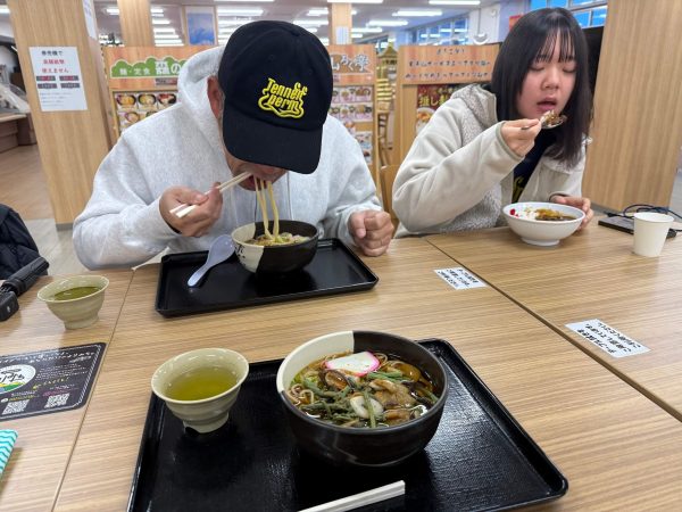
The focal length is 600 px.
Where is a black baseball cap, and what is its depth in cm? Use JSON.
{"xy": [275, 95], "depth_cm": 96.0}
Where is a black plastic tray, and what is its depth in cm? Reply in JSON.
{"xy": [257, 288], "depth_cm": 103.6}
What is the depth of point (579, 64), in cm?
139.0
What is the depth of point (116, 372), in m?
0.82
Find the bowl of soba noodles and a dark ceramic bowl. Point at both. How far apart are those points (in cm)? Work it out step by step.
Bowl of soba noodles: at (363, 397), depth ≈ 65.9 cm
Dark ceramic bowl: at (363, 438), depth ≈ 59.1 cm
Gap in the image plane ≈ 2.4 cm
Depth gap = 65.9 − 59.1 = 6.8 cm
Straight-line distance = √(gap in the image plane² + depth gap²) = √(2.4² + 6.8²) = 7.2 cm
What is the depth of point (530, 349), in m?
0.85
